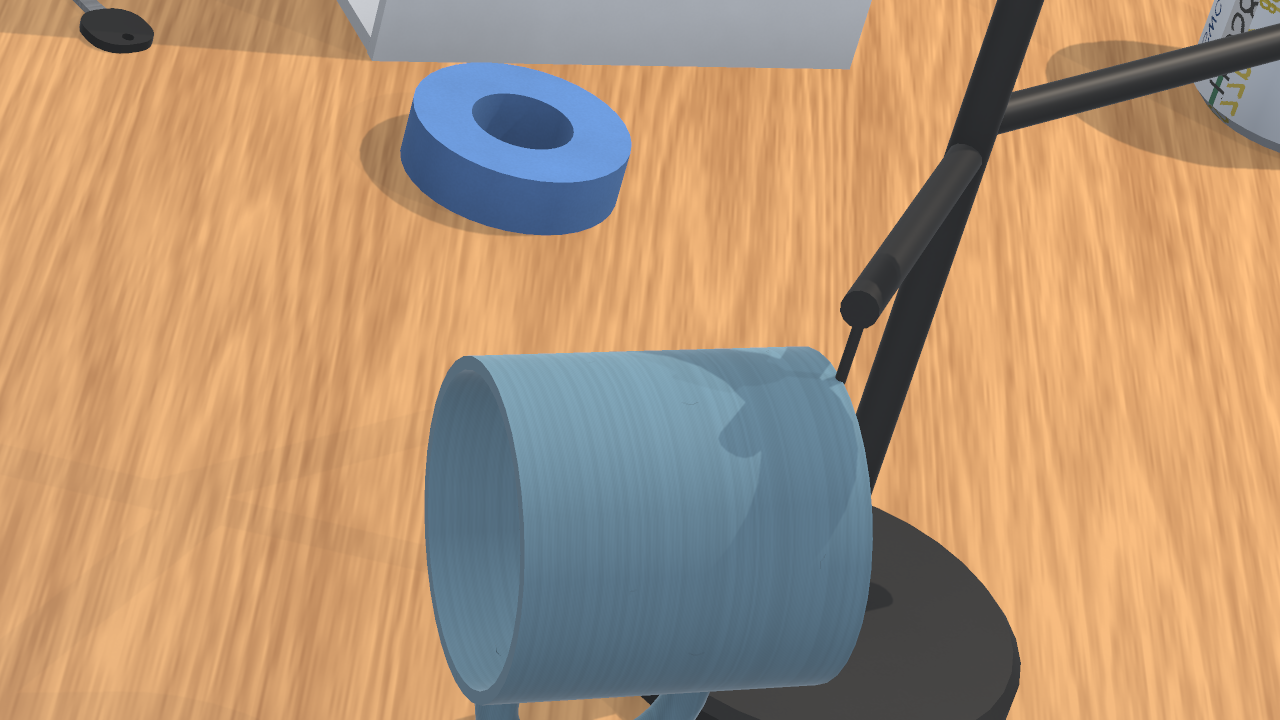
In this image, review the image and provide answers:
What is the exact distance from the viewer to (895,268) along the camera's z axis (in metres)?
0.804

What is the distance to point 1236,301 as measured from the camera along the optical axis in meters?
1.189

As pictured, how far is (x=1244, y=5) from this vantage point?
126.9cm

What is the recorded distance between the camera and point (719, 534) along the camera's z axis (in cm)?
77.9

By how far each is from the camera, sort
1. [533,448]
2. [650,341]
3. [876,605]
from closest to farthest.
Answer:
[533,448]
[876,605]
[650,341]

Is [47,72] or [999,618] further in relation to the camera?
[47,72]

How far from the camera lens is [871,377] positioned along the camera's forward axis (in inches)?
36.51

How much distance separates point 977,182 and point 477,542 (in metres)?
0.156

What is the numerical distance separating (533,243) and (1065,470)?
0.567ft

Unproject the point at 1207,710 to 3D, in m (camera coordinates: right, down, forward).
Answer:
(0.153, 0.094, 0.998)

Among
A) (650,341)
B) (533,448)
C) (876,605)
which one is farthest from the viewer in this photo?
(650,341)

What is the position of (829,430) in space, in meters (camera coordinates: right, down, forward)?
(0.041, 0.015, 0.793)

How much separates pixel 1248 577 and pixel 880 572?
0.129 meters

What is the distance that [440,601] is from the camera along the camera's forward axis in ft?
2.721

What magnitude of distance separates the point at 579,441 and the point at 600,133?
373mm

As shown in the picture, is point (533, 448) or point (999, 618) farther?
point (999, 618)

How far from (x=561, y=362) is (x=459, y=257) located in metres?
0.303

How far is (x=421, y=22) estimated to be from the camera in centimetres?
117.7

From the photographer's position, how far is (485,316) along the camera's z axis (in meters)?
1.071

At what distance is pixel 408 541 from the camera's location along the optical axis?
97.1 cm

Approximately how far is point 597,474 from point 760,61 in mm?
485

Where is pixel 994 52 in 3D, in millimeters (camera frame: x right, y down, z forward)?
(84, -73, 874)
